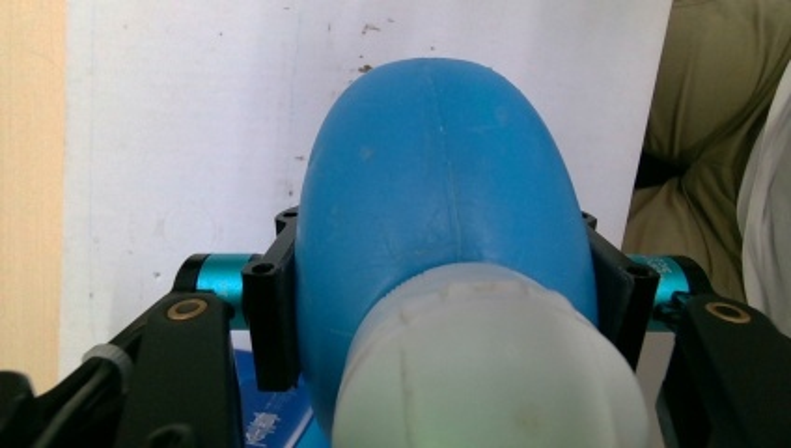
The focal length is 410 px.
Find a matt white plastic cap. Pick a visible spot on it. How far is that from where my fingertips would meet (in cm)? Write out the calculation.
Where the fingertips would meet: pixel (430, 250), depth ≈ 11.4 cm
Matt white plastic cap: pixel (484, 368), depth ≈ 5.3 cm
Forward = object depth - fingertip depth = 5.3 - 11.4 = -6.1 cm
Right of the fingertips ≈ 0.2 cm
Down from the fingertips ≈ 1.2 cm
Total distance = √(forward² + right² + down²) = √((-6.1)² + 0.2² + 1.2²) = 6.2 cm
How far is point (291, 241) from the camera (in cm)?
9.4
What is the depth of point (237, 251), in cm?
36.6
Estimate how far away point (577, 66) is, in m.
0.335
